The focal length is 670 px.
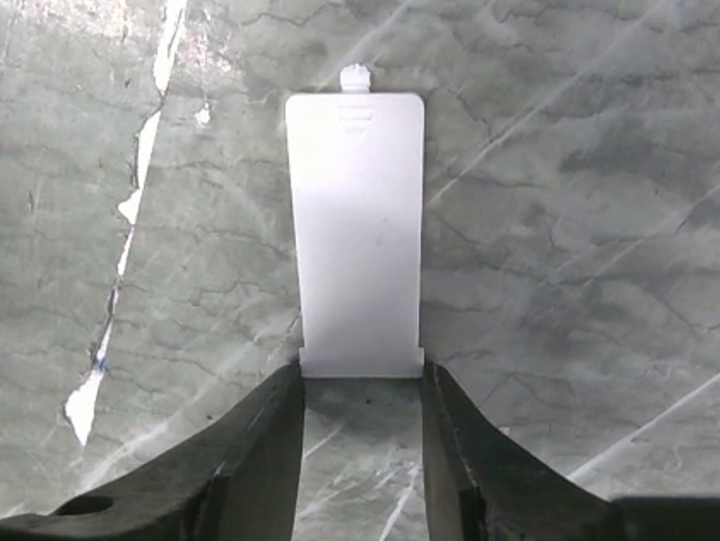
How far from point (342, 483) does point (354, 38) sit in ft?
0.350

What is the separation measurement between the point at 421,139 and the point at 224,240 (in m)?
0.044

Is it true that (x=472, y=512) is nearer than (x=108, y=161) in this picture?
Yes

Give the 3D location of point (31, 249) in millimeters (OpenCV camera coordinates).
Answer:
(-66, -4, 137)

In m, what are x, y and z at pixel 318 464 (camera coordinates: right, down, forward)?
(-0.010, 0.048, 0.165)

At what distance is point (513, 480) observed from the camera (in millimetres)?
81

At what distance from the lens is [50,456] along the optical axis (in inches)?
6.56

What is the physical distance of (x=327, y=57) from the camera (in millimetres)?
116

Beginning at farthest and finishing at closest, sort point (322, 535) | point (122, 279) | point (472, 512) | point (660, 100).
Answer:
point (322, 535)
point (122, 279)
point (660, 100)
point (472, 512)

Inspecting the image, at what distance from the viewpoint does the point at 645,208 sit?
0.127 meters

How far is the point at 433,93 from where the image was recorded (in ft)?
0.387

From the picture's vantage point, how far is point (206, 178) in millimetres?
128

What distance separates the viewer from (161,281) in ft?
0.459

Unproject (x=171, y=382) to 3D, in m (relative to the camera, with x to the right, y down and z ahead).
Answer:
(-0.042, 0.025, 0.153)

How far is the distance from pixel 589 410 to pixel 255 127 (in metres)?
0.097

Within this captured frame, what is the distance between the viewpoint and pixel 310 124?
0.121 m

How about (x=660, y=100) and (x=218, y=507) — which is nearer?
(x=218, y=507)

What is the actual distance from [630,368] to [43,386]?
13.3 cm

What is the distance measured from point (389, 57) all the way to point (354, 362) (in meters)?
0.064

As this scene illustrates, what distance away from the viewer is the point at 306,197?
128 millimetres

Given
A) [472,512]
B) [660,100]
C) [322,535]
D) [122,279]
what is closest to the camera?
[472,512]

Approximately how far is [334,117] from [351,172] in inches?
0.41

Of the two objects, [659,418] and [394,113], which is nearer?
[394,113]
